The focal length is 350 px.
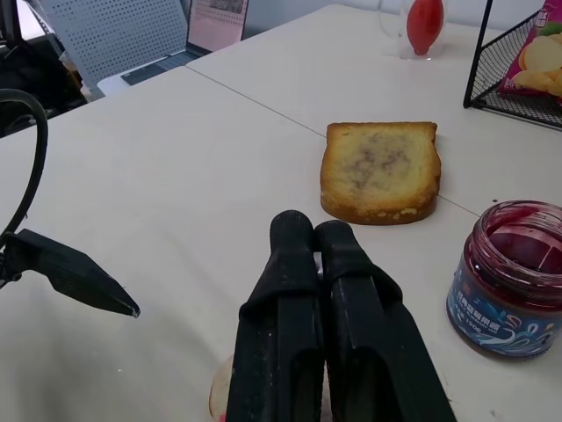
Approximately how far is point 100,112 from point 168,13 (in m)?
1.018

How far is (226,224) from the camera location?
1.034ft

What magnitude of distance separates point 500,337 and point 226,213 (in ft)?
0.752

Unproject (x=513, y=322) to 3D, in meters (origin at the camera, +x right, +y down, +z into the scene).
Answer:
(0.116, 0.054, 0.169)

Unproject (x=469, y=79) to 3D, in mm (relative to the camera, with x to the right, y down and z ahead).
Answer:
(206, -143, 369)

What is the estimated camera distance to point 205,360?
0.741ft

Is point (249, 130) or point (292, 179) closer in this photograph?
point (292, 179)

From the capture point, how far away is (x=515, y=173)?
305 mm

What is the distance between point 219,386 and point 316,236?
0.500ft

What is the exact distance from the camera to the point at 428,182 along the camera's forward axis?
29.0 cm

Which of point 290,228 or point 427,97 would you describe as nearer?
point 290,228

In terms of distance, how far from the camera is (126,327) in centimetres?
25.3

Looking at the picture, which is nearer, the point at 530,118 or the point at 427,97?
the point at 530,118

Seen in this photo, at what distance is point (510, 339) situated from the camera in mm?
179

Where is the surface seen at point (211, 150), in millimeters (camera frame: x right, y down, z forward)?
(-78, -73, 410)

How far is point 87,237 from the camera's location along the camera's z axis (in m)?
0.331

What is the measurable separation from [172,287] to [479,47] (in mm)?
371

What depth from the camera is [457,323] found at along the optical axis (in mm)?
204

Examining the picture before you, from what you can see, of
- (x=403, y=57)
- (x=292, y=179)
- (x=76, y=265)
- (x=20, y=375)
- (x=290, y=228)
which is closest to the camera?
(x=290, y=228)

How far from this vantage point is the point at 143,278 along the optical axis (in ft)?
0.931

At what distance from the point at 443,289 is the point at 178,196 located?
25.6 centimetres

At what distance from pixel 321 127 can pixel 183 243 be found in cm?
21.3

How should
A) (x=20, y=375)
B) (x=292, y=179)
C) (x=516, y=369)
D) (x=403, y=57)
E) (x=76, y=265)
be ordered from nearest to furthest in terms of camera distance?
(x=76, y=265) < (x=516, y=369) < (x=20, y=375) < (x=292, y=179) < (x=403, y=57)
